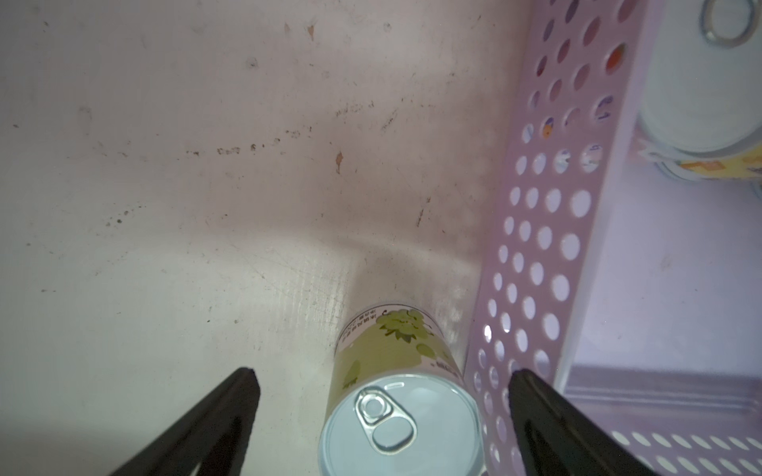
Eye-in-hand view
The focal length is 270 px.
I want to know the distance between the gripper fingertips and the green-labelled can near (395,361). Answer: roughly 2.2 centimeters
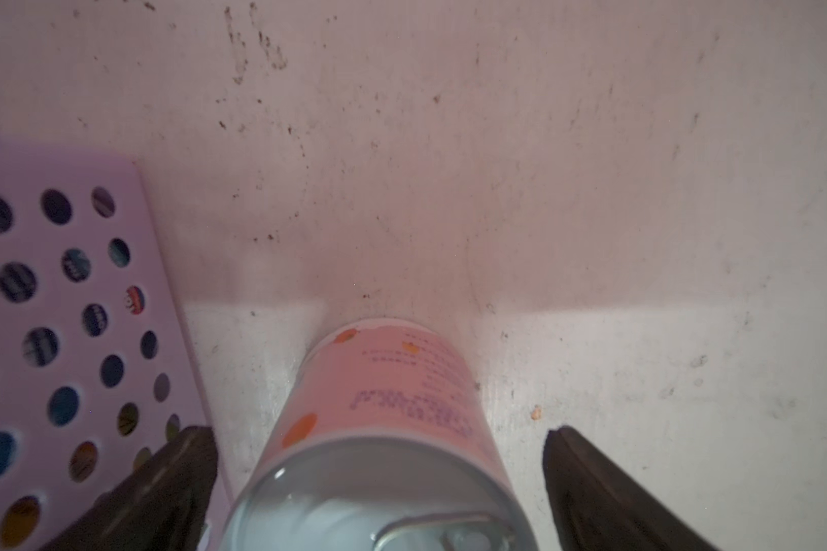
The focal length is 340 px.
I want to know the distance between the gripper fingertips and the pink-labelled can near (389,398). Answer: roughly 2.1 centimeters
